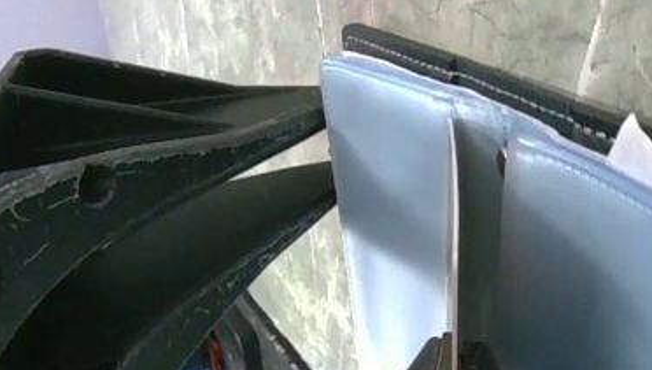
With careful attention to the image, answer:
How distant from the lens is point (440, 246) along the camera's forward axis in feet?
0.53

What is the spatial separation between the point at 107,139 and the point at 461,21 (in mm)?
90

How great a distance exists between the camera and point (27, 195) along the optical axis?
147 millimetres

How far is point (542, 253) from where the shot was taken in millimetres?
129

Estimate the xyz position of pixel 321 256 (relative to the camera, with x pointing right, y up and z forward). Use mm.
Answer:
(-1, -27, 286)

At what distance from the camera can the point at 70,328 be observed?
7.02 inches

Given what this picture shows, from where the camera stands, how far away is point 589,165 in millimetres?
116

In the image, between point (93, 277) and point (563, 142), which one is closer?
point (563, 142)

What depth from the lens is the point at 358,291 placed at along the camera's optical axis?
0.21m

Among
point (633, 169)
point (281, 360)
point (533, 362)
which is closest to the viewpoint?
point (633, 169)

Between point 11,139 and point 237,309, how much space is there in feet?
0.88

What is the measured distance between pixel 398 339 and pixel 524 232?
72 millimetres

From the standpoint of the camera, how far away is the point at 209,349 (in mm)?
488

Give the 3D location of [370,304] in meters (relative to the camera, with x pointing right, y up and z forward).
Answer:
(0.012, -0.032, 0.205)

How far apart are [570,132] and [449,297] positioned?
0.158 ft

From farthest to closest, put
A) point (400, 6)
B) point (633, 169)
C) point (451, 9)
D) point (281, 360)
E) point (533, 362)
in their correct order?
1. point (281, 360)
2. point (400, 6)
3. point (451, 9)
4. point (533, 362)
5. point (633, 169)

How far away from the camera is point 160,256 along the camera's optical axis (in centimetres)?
19.3

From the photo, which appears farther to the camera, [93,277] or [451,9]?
[93,277]

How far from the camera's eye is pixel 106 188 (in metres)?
0.17

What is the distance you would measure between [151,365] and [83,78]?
7.6 centimetres

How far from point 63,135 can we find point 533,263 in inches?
4.57

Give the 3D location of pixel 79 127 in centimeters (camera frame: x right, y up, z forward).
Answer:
(-5.5, 1.3, 19.4)

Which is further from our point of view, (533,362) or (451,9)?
(451,9)
